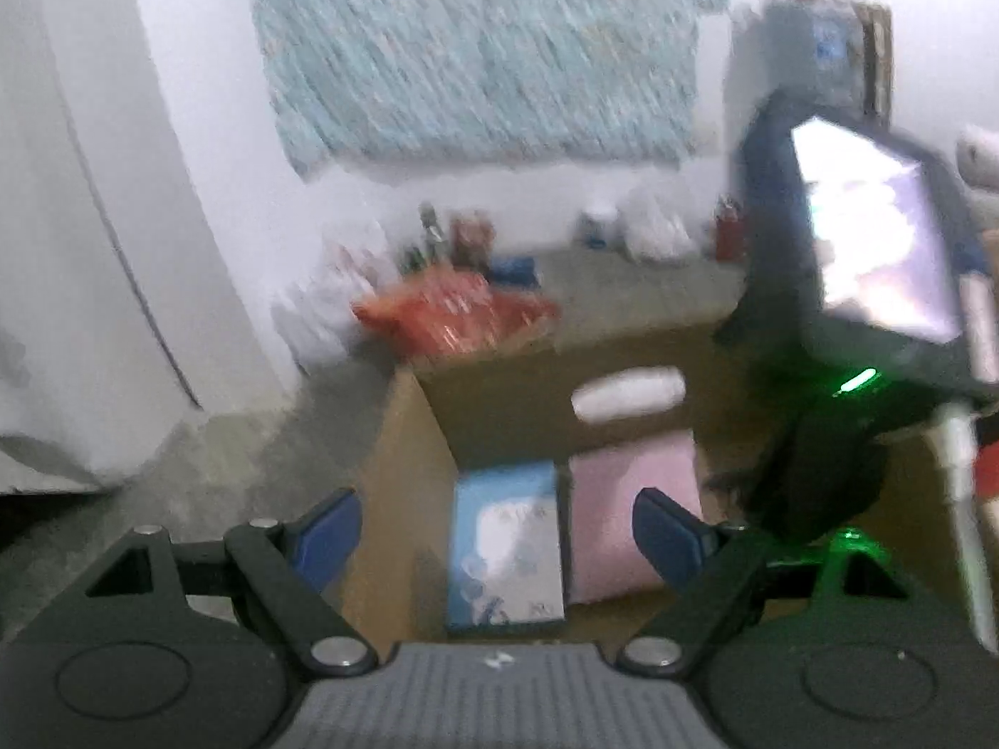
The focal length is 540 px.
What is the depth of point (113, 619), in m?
0.056
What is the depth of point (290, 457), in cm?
108.4
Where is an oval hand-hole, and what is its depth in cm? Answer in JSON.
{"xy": [628, 391], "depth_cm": 35.4}
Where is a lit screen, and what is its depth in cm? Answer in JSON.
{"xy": [876, 242], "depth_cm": 12.7}
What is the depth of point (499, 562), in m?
0.312
